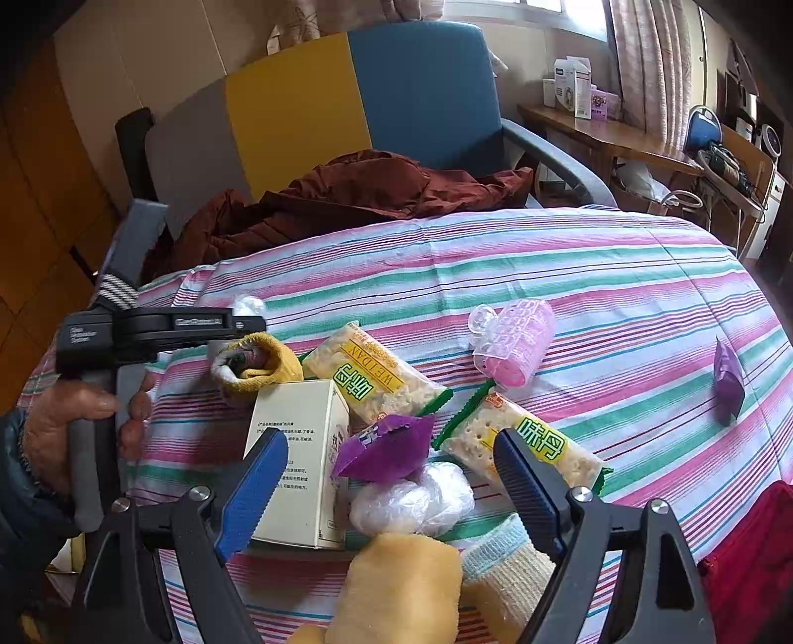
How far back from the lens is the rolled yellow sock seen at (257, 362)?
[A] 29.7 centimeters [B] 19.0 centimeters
[B]
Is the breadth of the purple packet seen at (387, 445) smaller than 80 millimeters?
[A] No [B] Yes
[B]
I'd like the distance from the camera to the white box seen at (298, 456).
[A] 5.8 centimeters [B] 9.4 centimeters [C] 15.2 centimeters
[C]
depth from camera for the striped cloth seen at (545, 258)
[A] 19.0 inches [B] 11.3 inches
[B]
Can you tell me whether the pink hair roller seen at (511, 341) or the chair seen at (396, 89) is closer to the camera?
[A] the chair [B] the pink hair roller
[B]
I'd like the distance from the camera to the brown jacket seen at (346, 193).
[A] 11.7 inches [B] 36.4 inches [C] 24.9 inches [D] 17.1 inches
[D]
